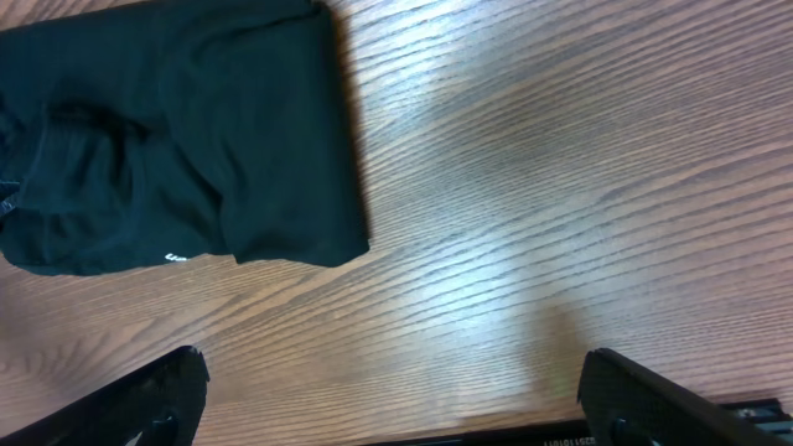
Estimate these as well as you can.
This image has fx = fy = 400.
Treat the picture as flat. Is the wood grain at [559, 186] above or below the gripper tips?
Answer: above
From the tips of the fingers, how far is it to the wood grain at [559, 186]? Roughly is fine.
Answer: 0.21 meters
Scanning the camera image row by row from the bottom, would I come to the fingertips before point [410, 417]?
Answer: no
